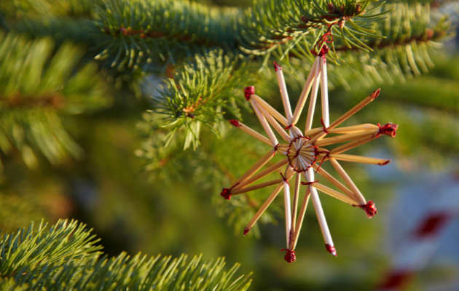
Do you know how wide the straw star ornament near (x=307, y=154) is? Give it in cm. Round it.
10 cm
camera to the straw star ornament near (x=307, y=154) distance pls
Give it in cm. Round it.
16 cm
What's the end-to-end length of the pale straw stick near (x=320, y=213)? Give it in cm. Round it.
4 cm
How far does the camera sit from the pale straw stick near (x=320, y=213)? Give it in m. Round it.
0.16 m
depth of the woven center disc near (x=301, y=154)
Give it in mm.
161 mm
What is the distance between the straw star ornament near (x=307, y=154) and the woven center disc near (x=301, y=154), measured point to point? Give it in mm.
3 mm
